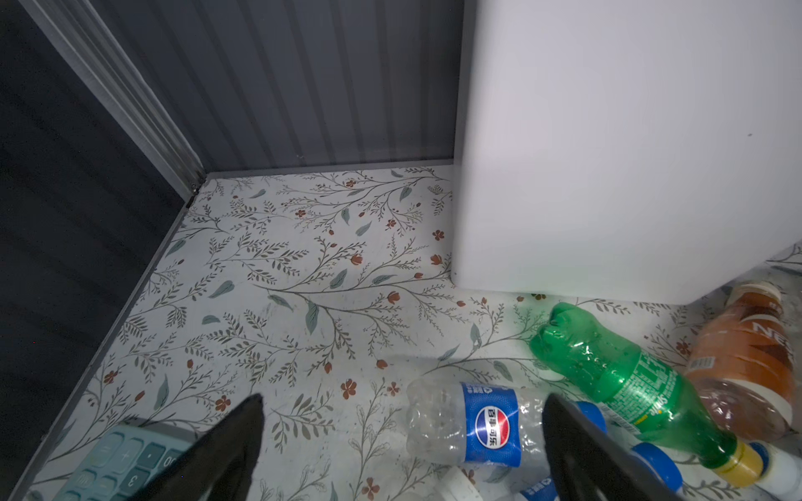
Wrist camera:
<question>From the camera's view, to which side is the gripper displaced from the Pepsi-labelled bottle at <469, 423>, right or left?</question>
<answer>Left.</answer>
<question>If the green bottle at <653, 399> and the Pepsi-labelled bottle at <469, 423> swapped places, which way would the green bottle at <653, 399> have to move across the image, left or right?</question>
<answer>Left.</answer>
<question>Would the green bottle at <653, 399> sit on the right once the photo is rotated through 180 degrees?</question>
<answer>No.</answer>
